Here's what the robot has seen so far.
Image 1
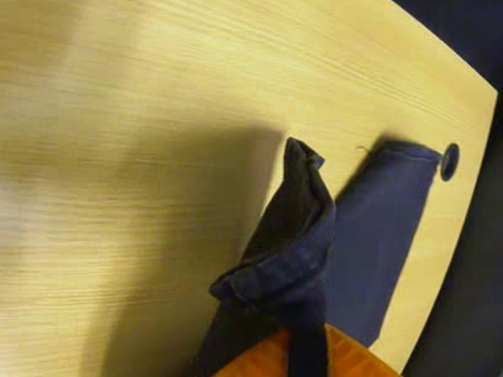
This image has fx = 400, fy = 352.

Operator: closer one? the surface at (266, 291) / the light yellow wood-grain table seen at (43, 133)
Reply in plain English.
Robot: The surface at (266, 291) is closer to the camera.
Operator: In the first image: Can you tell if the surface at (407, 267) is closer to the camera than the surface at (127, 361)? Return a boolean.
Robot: False
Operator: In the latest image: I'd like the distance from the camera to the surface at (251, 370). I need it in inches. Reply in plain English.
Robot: Roughly 5 in from the viewpoint.
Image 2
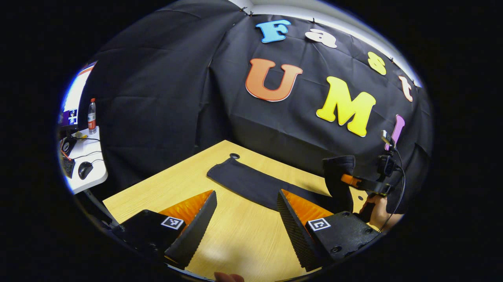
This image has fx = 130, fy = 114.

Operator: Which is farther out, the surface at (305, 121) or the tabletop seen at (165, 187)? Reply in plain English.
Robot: Looks like the surface at (305, 121).
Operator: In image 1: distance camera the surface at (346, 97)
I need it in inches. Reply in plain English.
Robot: The surface at (346, 97) sits about 13 in away.
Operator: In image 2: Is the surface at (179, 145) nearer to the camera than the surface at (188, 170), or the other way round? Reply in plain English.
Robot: The surface at (188, 170) is closest.
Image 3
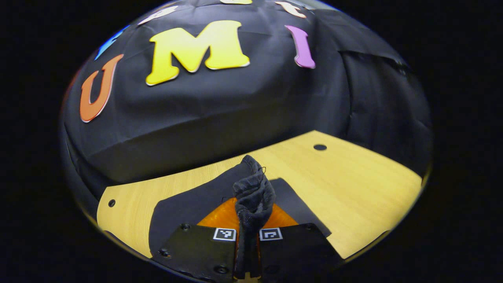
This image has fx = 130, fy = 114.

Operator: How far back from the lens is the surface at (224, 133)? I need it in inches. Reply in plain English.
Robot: Looks like 16 in.
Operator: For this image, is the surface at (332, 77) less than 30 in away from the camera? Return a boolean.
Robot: True
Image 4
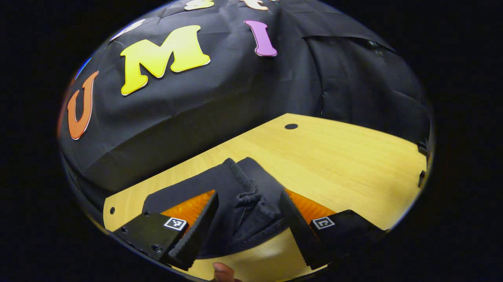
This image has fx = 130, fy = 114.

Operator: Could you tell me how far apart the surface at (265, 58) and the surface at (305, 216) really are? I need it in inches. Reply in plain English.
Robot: About 26 in.
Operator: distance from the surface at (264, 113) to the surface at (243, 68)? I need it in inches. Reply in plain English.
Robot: Around 10 in, point to point.
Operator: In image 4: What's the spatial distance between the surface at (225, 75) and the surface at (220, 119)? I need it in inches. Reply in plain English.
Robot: That's roughly 8 in.
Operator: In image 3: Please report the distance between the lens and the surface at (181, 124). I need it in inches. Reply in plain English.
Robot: It's about 13 in away.
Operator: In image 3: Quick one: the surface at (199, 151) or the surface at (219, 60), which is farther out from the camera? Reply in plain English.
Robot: The surface at (199, 151), it's more distant.
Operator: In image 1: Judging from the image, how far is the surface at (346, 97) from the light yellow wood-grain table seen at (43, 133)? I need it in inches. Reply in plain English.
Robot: About 10 in, straight-line.
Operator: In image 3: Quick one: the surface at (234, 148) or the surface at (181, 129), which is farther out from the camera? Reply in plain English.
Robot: The surface at (234, 148) sits farther back.
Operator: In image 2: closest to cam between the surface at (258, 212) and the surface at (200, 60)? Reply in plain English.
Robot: The closer one is the surface at (258, 212).
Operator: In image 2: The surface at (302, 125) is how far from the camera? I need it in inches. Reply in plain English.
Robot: About 25 in.
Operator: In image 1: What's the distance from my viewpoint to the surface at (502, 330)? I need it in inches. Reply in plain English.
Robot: I'd say 22 in.
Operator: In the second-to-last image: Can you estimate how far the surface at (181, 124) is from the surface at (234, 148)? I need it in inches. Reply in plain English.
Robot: Best guess: 8 in.
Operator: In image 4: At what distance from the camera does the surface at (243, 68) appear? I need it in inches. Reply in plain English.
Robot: 17 in or so.
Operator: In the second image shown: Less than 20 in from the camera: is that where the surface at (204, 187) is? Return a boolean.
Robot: True
